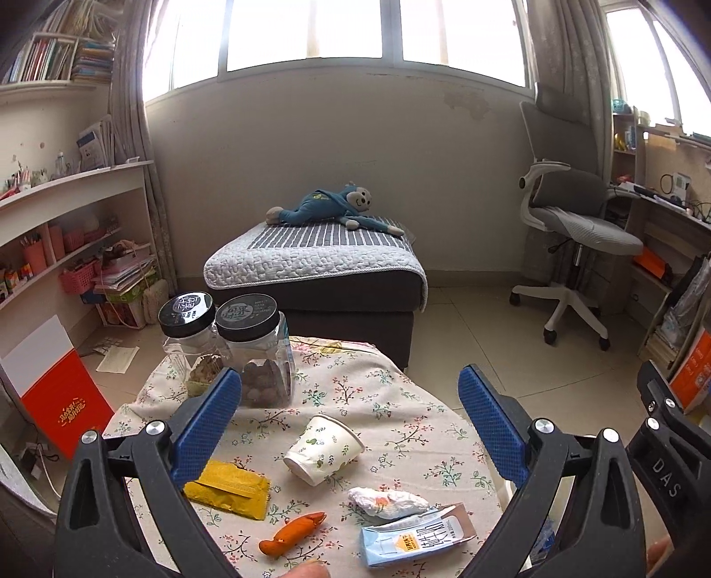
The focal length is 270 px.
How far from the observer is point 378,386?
432mm

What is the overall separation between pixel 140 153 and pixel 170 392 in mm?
1146

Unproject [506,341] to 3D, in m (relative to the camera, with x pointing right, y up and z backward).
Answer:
(0.601, -0.181, -0.918)

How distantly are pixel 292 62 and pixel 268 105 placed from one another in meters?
0.23

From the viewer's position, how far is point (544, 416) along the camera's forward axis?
59.3 cm

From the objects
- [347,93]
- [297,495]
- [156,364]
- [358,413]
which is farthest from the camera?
[347,93]

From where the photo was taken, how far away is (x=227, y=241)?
3.976 ft

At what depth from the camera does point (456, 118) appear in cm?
96.7

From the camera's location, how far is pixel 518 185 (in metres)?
1.09

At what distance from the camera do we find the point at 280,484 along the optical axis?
27.8 centimetres

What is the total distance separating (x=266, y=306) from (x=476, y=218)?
1150 mm

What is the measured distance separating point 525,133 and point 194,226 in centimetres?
169.5

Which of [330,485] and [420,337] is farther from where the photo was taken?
[420,337]

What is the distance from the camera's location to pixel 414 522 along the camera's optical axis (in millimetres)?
213

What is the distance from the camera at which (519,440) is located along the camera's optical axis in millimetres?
64

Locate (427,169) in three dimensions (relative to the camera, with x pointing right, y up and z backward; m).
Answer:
(0.340, 0.548, -1.081)

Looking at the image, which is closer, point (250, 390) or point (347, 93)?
point (250, 390)
